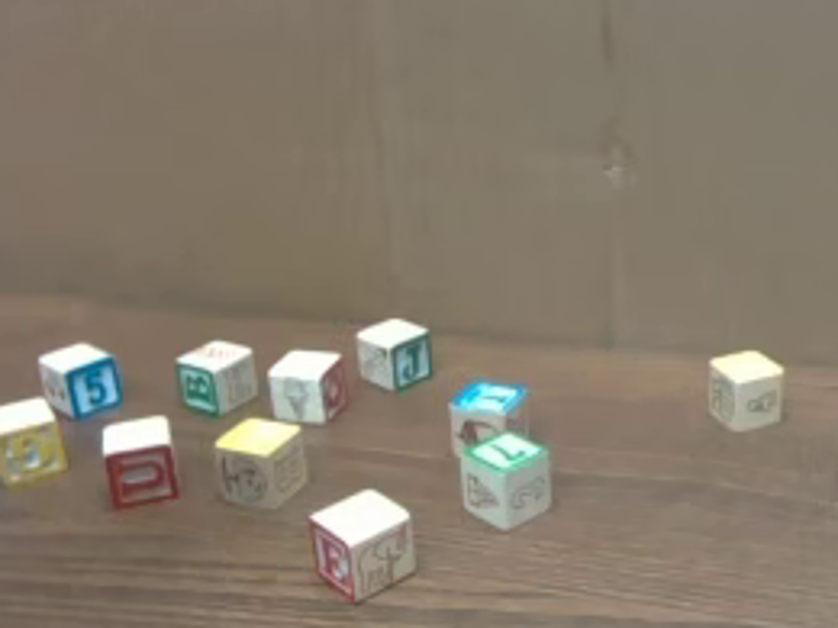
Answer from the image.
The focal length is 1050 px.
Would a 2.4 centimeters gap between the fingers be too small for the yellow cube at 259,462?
yes
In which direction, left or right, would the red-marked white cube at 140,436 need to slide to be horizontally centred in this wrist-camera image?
right
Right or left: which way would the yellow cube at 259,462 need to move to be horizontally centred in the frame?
right
